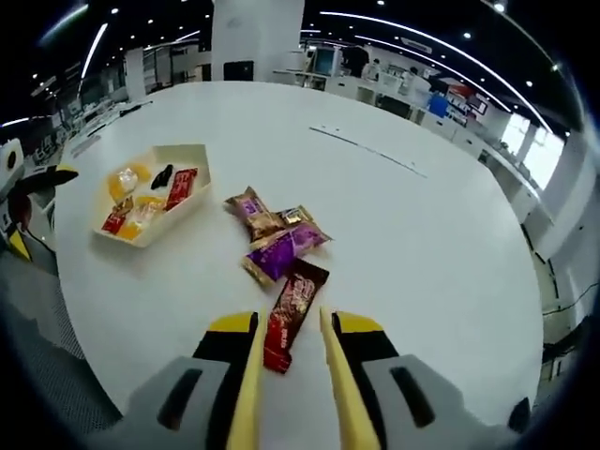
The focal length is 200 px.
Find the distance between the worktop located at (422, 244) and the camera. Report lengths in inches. 8.9 inches from the camera.
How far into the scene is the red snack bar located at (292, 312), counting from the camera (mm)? 148 millimetres, roughly.
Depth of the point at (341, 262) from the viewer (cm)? Maybe 19.7 centimetres.
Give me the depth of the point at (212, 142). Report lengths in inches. Depth: 13.8 inches.
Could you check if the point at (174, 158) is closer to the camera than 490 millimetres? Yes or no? Yes
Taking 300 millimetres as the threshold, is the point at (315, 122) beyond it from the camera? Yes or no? Yes
